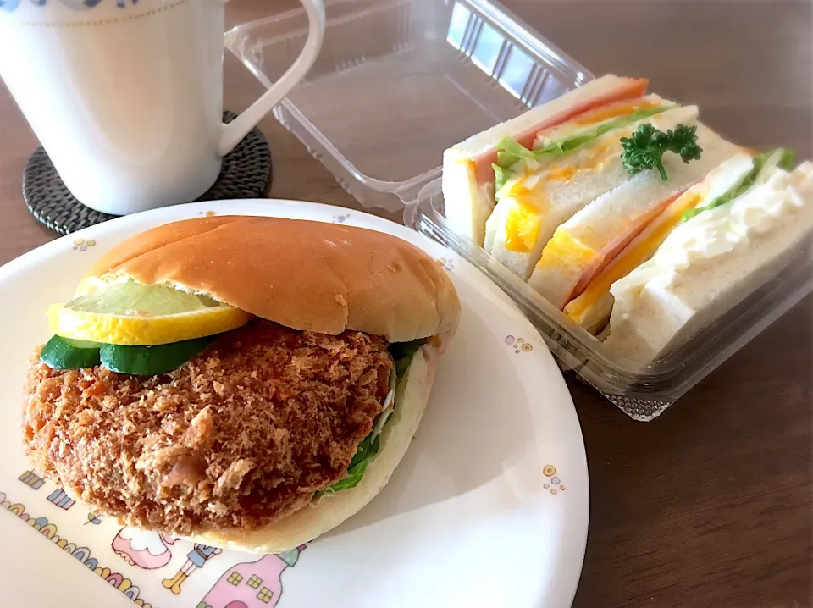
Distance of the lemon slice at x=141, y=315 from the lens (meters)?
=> 0.254 meters.
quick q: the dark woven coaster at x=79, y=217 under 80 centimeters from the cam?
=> Yes.
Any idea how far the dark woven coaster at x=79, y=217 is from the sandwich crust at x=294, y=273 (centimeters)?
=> 13.5 centimeters.
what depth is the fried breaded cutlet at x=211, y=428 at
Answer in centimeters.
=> 24.7 centimeters.
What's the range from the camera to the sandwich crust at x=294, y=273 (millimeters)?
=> 272 millimeters.
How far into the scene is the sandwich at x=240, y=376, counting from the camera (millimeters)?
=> 260 millimeters.
